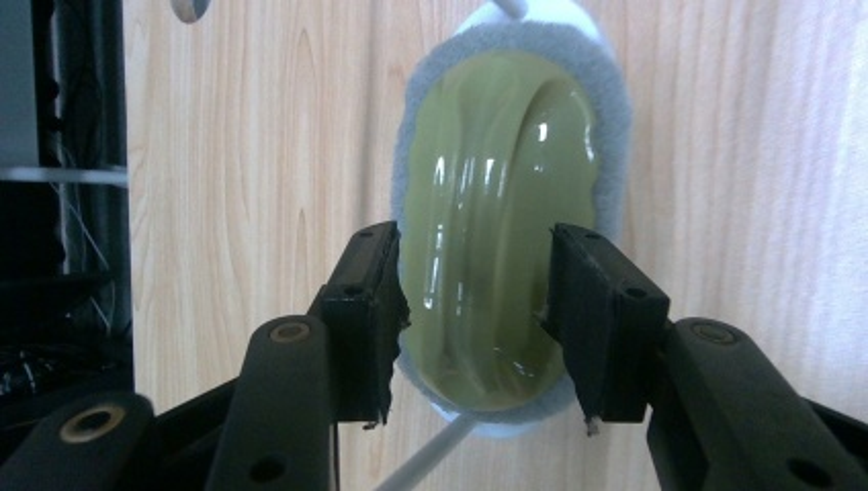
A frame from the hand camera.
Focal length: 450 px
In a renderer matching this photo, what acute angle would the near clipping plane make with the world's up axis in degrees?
59
